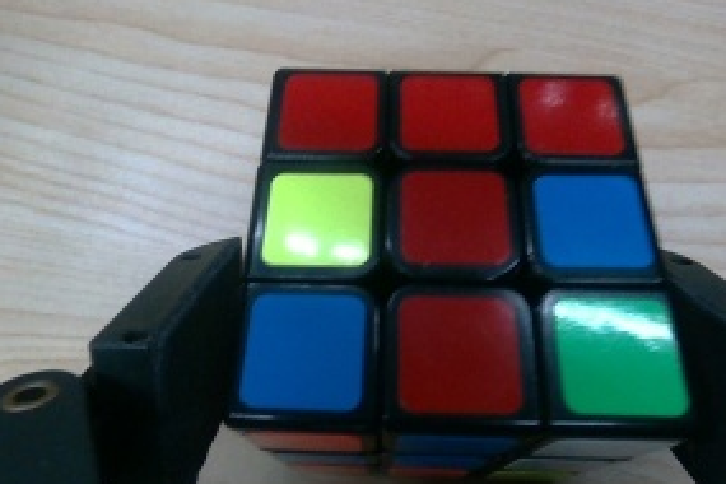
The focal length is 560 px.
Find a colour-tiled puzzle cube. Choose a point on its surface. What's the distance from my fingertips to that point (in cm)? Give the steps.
Where the fingertips would meet: at (414, 284), depth ≈ 11.2 cm
Colour-tiled puzzle cube: at (459, 352), depth ≈ 6.9 cm
Ahead = object depth - fingertip depth = 6.9 - 11.2 = -4.3 cm
Right of the fingertips ≈ 0.2 cm
Down from the fingertips ≈ 0.6 cm
Total distance = sqrt(ahead^2 + right^2 + down^2) = sqrt((-4.3)^2 + 0.2^2 + 0.6^2) = 4.3 cm
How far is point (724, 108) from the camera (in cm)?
15.5
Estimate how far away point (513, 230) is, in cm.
7.7
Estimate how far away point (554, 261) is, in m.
0.075
